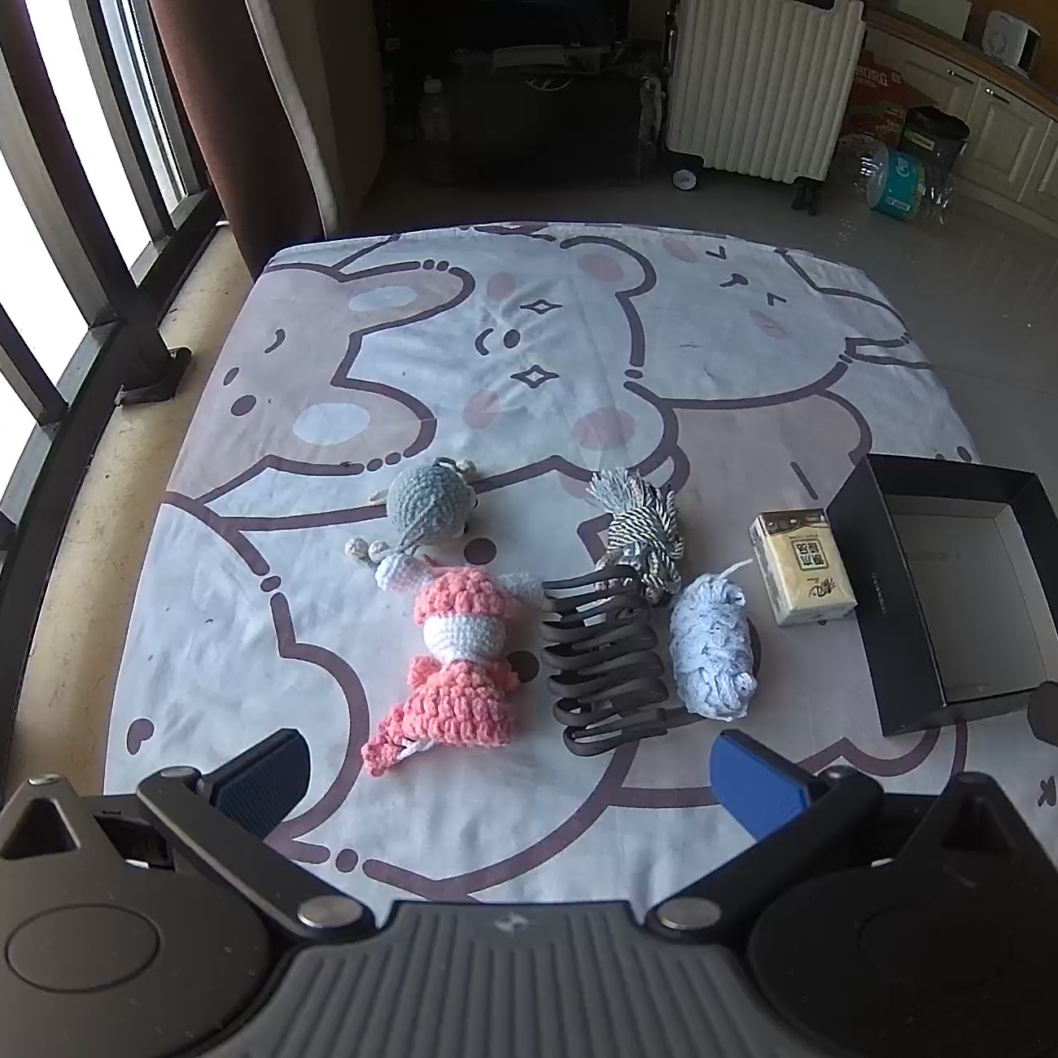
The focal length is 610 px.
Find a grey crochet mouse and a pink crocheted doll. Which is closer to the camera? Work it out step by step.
Grey crochet mouse: pixel (431, 497), depth ≈ 36.4 cm
Pink crocheted doll: pixel (459, 684), depth ≈ 32.2 cm
Compare the depths: 32.2 < 36.4
Closer: pink crocheted doll
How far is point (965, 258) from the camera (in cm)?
97.3
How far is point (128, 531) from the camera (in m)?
0.493
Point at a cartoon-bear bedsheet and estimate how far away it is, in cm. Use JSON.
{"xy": [730, 369], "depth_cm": 48.4}
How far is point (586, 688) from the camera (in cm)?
31.9
